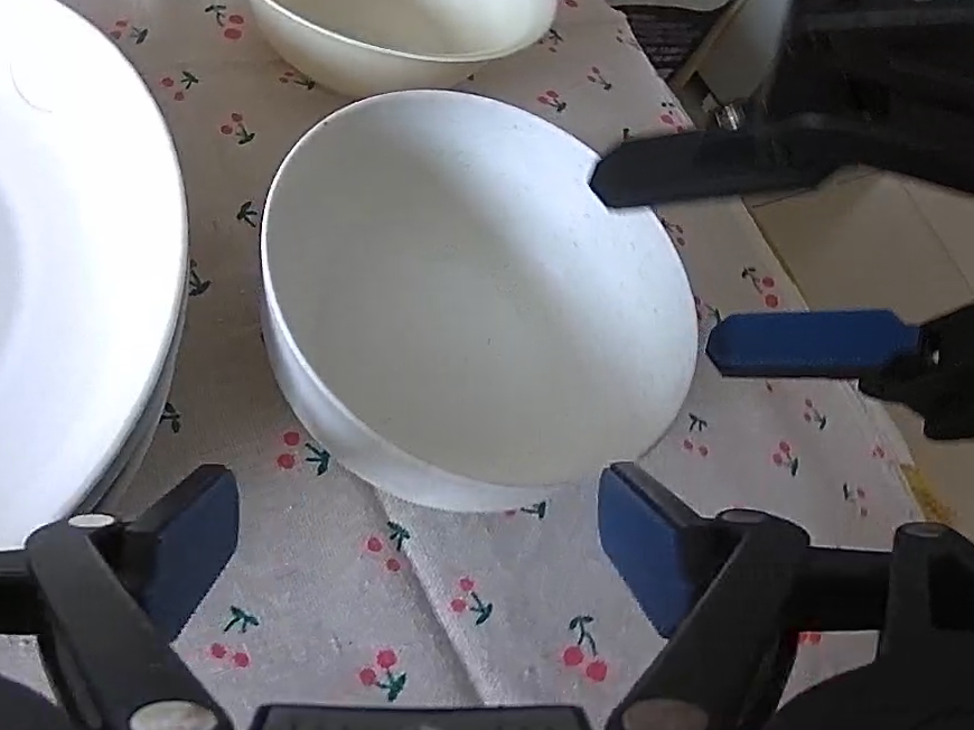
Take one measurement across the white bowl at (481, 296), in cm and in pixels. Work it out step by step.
Real size ≈ 10.3 cm
Opposite edges: (394, 94), (541, 488)
Apparent size = √((541 − 394)² + (488 − 94)²) = 421 px
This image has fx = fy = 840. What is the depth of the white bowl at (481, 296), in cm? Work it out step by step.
Distance from the camera = focal length × real size ÷ apparent size = 840 × 10.3 ÷ 421 = 20.6 cm
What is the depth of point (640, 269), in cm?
21.3
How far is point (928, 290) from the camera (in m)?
0.947
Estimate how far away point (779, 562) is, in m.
0.085
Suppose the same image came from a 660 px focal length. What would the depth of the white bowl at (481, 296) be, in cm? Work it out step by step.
Distance from the camera = focal length × real size ÷ apparent size = 660 × 10.3 ÷ 421 = 16.1 cm
